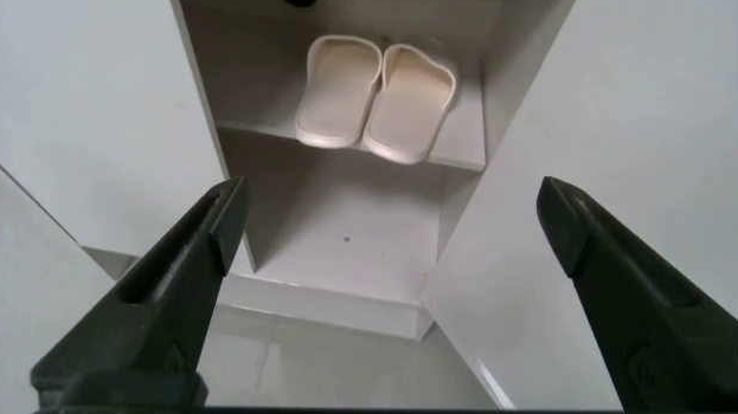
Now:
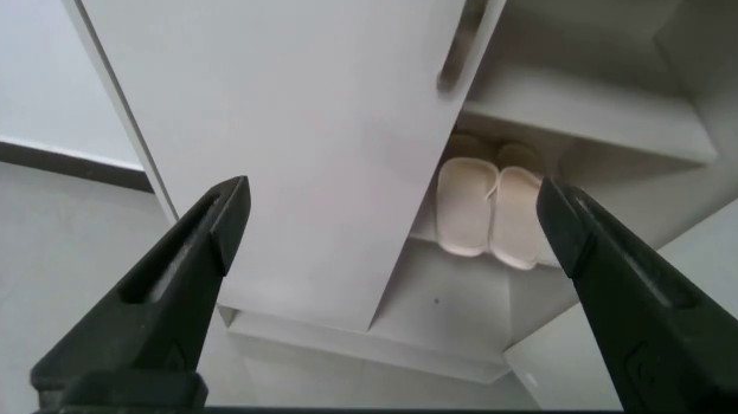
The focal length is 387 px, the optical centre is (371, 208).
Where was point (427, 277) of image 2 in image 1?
[339, 213]
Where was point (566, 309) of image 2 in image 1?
[474, 223]
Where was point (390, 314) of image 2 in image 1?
[285, 252]
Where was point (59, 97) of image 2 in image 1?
out of view
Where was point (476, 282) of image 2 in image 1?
[398, 217]
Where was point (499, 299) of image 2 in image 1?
[424, 237]
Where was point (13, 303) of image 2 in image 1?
out of view
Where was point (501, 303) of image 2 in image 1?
[427, 241]
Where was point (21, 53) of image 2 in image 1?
out of view
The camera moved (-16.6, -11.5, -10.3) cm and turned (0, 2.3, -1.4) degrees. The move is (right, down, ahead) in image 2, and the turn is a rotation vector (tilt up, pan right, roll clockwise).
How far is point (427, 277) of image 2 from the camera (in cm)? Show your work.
Same point in image 1: (339, 213)
Lens distortion: small
Without the rotation = (339, 213) rotated by (0, -2.3, 1.4) degrees = (323, 212)
Disparity in x = 323 - 427 = -104 px
Pixels from centre = 323 - 371 = -48 px
Depth = (focal length * move right - pixels from centre * move ahead) / disparity = (387 * (-16.6) - (-48) * (-10.3)) / (-104) = (-6424.2 - 494.4) / (-104) = -6918.6 / (-104) = 66.5 cm
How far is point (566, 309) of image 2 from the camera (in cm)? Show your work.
Same point in image 1: (474, 223)
Lens distortion: small
Without the rotation = (474, 223) rotated by (0, -2.3, 1.4) degrees = (457, 225)
Disparity in x = 457 - 566 = -109 px
Pixels from centre = 457 - 371 = 86 px
Depth = (focal length * move right - pixels from centre * move ahead) / disparity = (387 * (-16.6) - 86 * (-10.3)) / (-109) = (-6424.2 - (-885.8)) / (-109) = -5538.4 / (-109) = 50.8 cm
